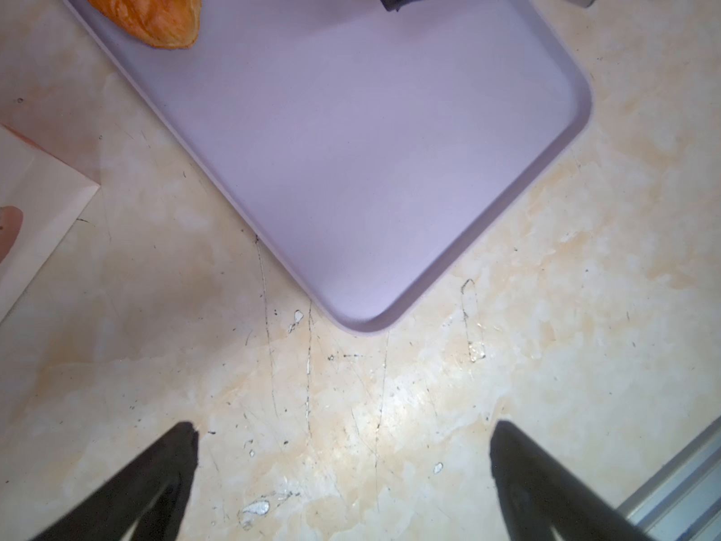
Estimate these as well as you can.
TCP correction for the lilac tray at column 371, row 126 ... 2.3 cm right, 7.3 cm up.
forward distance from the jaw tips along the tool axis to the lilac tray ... 17.9 cm.
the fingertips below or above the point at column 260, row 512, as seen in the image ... Above.
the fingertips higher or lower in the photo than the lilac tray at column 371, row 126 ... Lower.
